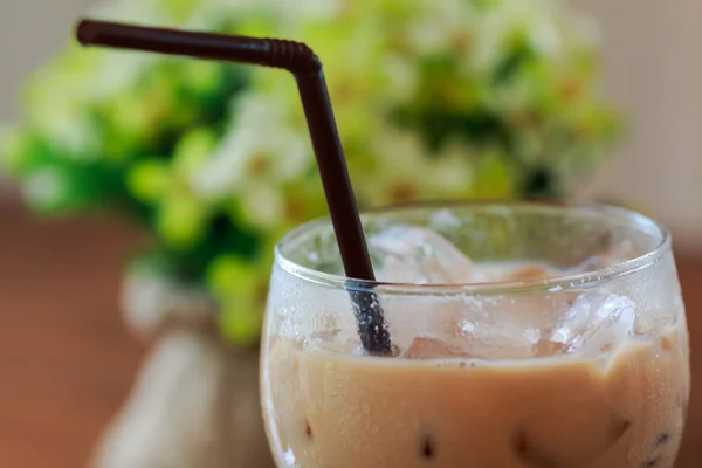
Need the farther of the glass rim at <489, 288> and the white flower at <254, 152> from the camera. white flower
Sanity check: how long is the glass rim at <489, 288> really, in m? 0.073
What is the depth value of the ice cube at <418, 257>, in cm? 31.0
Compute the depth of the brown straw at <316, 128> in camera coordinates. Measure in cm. 27.7
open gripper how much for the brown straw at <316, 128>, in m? 0.005
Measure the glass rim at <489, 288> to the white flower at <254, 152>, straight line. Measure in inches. 6.2
